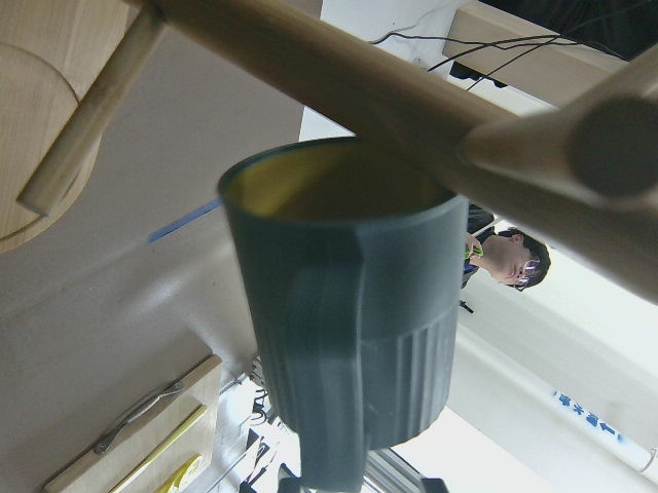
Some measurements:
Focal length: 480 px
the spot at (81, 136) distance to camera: 14.6 cm.
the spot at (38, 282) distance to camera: 33.8 cm.
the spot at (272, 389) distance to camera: 14.9 cm.
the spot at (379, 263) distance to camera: 12.7 cm.
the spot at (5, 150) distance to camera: 25.9 cm.
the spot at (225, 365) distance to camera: 70.3 cm.
